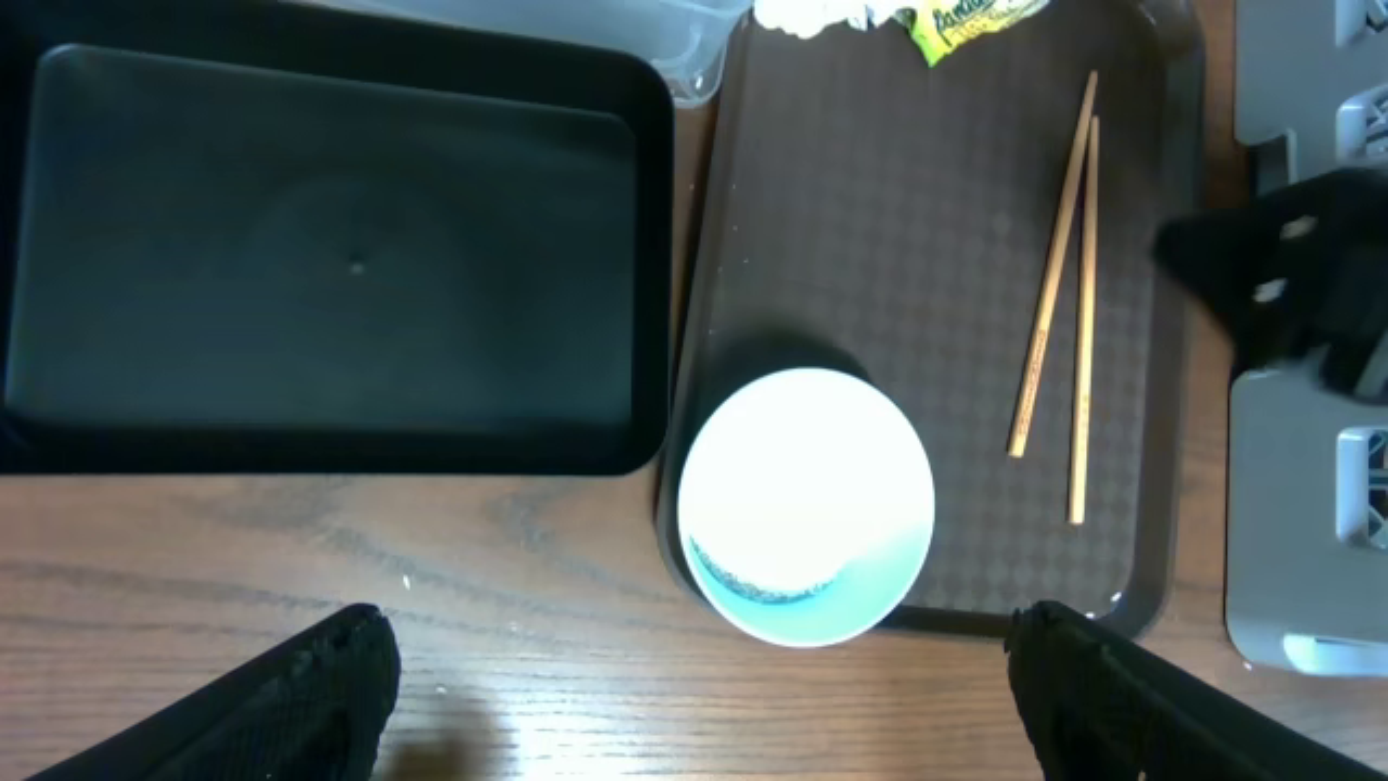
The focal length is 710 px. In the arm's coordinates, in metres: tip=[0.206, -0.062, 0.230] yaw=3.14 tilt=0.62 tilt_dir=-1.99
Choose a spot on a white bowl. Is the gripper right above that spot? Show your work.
White bowl: pixel (807, 484)
Where the gripper would land: (552, 515)
Error right in the image ≈ 0.120 m
Error up in the image ≈ 0.014 m
Image right, in the arm's axes = (cos(yaw), sin(yaw)) = (cos(3.14), sin(3.14)) = (-1.000, 0.002)
Image up, in the arm's axes = (-sin(yaw), cos(yaw)) = (-0.002, -1.000)
Move = error right × image right + error up × image up = 0.120 × (-1.000, 0.002) + 0.014 × (-0.002, -1.000) = (-0.120, -0.014) m
Goal = tip + move = (0.206, -0.062) + (-0.120, -0.014) = (0.086, -0.076) m
Distance to move = √((-0.120)² + (-0.014)²) = 0.121 m
Lined up (within 0.02 m)? 0.121 ≥ 0.02, so no
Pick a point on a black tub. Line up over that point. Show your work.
Black tub: pixel (335, 202)
Where the gripper would land: (552, 515)
Error right in the image ≈ -0.099 m
Error up in the image ≈ 0.136 m
Image right, in the arm's axes = (cos(yaw), sin(yaw)) = (cos(3.14), sin(3.14)) = (-1.000, 0.002)
Image up, in the arm's axes = (-sin(yaw), cos(yaw)) = (-0.002, -1.000)
Move = error right × image right + error up × image up = -0.099 × (-1.000, 0.002) + 0.136 × (-0.002, -1.000) = (0.099, -0.136) m
Goal = tip + move = (0.206, -0.062) + (0.099, -0.136) = (0.305, -0.198) m
Distance to move = √(0.099² + (-0.136)²) = 0.168 m
Already lined up (within 0.02 m)? 0.168 ≥ 0.02, so no
